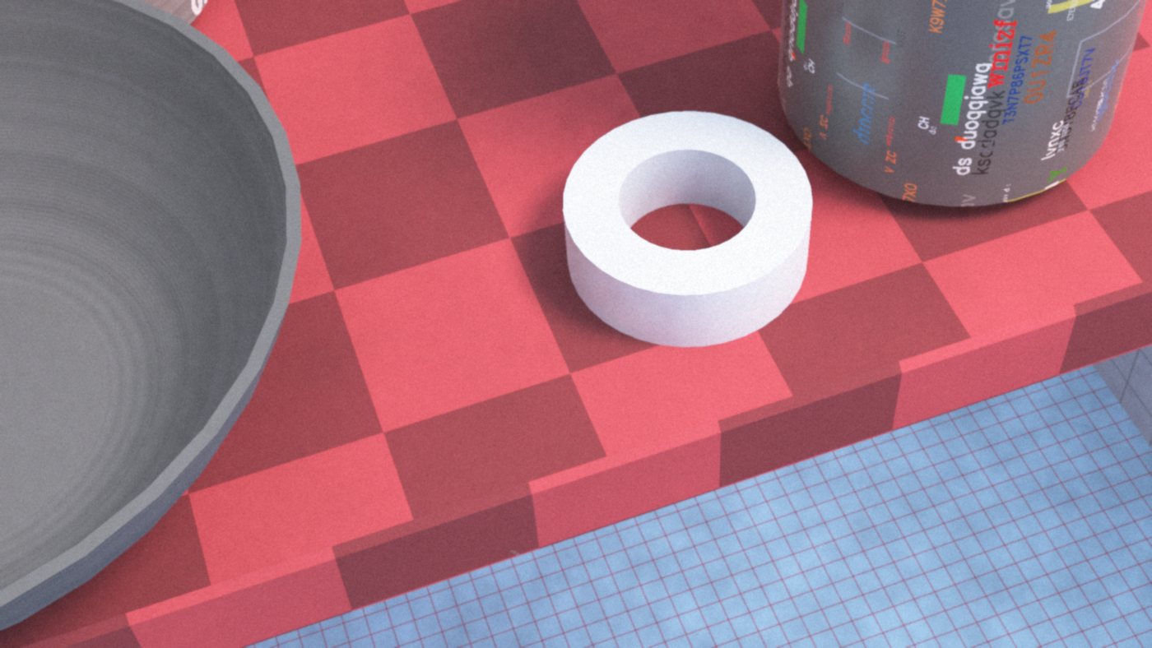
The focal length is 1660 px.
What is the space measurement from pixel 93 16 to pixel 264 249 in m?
0.08

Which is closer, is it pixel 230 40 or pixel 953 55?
pixel 953 55

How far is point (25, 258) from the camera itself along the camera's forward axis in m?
0.40

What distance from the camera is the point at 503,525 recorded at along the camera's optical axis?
36.6 centimetres

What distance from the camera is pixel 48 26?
392 mm

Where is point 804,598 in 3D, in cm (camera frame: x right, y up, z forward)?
(19.3, -23.2, 139.9)

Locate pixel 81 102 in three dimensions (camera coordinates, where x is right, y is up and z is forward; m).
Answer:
(-0.119, 0.053, 0.397)

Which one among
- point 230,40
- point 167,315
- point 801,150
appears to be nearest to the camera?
point 167,315

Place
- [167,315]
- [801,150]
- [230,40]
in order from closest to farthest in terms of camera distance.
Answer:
[167,315], [801,150], [230,40]

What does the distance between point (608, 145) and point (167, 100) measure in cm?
10.4

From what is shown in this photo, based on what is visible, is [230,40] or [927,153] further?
[230,40]

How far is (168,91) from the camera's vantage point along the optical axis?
38.4cm

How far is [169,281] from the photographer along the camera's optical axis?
15.17 inches

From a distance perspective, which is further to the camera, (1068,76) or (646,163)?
(646,163)

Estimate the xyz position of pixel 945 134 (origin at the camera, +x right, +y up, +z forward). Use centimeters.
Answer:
(8.4, 4.3, 37.8)

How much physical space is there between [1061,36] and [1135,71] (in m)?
0.08

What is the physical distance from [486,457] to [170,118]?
11.0 cm

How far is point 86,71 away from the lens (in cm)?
39.4

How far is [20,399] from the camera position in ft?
1.24

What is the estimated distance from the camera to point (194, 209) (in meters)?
0.38

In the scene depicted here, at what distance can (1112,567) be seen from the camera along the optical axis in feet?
4.60

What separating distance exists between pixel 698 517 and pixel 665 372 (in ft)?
3.58

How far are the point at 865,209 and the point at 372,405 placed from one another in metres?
0.13
